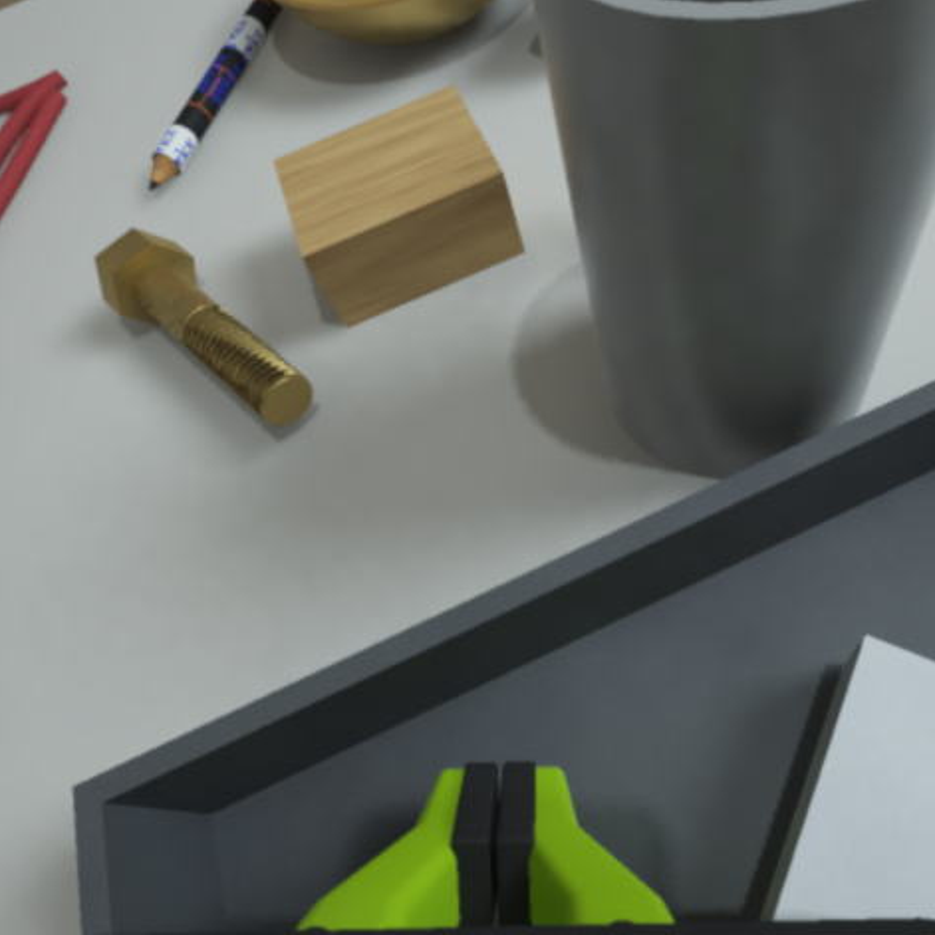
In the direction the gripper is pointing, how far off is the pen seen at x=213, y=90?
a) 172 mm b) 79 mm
a
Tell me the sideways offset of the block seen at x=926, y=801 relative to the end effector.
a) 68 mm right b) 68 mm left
a
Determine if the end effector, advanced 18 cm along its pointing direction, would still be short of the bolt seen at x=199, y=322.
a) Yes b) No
b
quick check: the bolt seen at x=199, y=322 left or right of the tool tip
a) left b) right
a
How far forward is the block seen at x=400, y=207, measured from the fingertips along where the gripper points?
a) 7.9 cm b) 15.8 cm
a
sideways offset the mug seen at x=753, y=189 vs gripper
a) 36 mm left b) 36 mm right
b
